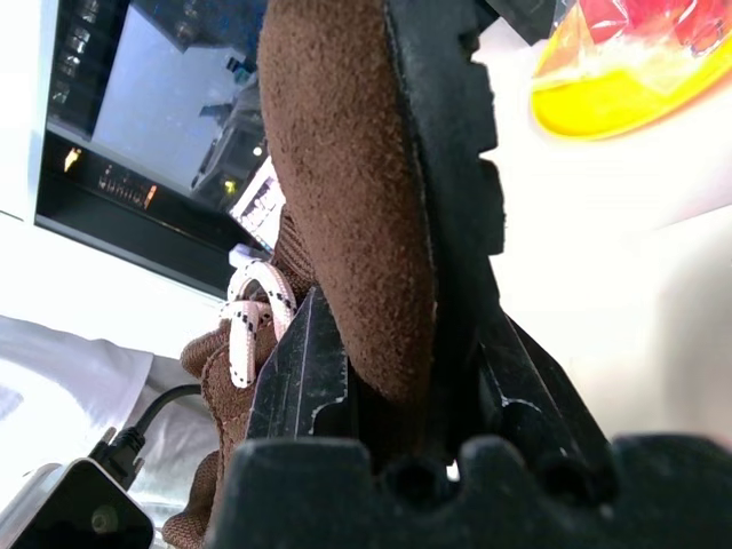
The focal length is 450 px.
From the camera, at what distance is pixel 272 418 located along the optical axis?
0.06 meters

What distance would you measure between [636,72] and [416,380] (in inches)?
12.53

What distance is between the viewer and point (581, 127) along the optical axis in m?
0.32

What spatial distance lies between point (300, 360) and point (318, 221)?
21mm

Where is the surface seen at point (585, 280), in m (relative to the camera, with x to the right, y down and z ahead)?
(0.144, 0.005, 0.289)

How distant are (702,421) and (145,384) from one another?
864mm

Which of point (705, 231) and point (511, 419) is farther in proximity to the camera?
point (705, 231)

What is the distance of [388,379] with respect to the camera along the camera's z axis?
0.06 m

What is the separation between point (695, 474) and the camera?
54mm

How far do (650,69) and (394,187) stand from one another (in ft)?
1.01

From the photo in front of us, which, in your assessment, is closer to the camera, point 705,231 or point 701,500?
point 701,500

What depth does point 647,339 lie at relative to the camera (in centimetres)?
23.9

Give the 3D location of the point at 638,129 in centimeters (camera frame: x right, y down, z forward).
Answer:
(18.6, -9.6, 30.0)

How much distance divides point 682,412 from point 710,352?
0.03 meters

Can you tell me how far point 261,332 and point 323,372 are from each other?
0.05 meters

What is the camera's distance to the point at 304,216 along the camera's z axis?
0.06m

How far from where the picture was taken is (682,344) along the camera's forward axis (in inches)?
8.81

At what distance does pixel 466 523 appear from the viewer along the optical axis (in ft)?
0.17

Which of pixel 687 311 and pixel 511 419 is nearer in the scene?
pixel 511 419

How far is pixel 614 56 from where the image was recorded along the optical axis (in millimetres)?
297

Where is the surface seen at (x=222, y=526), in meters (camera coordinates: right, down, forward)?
(-0.015, 0.028, 0.050)
